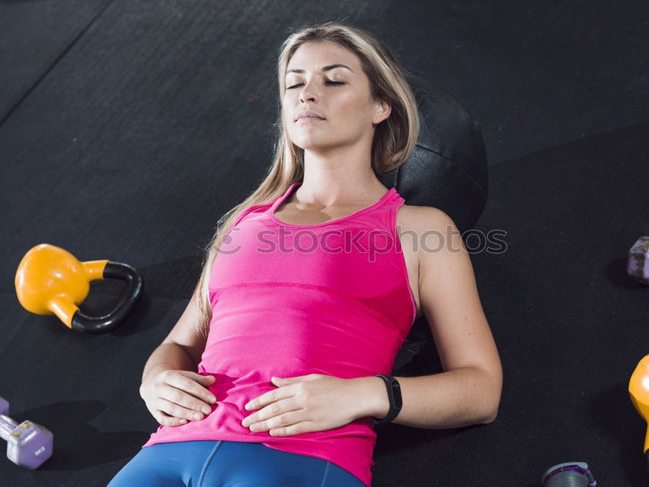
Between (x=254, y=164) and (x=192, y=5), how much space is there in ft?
4.19

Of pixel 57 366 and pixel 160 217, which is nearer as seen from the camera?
pixel 57 366

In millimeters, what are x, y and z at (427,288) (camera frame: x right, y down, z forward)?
(219, 95, 1745)

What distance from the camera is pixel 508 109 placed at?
273 centimetres

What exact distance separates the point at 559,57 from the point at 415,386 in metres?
1.68

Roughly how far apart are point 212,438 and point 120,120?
1926mm

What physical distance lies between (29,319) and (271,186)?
0.93 m

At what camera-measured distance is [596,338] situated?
6.46ft

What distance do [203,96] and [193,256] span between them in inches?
35.5

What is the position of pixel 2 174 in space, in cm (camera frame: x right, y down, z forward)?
(-119, -26, 311)

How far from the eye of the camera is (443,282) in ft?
5.67

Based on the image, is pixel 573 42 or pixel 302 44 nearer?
pixel 302 44

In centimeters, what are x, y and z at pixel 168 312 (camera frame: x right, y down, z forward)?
(-45, 20, 238)

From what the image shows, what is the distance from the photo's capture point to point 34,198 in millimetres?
2945

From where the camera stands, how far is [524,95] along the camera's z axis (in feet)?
9.07

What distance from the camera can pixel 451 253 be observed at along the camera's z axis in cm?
175

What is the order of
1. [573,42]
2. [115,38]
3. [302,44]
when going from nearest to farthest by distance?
[302,44] < [573,42] < [115,38]

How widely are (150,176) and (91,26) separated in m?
1.25

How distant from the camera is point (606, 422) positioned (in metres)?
1.79

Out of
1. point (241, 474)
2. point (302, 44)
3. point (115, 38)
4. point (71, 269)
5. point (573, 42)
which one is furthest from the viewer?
point (115, 38)

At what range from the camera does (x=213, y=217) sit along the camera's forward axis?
2654 mm

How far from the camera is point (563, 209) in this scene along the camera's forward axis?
7.65ft

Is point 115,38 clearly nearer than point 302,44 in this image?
No
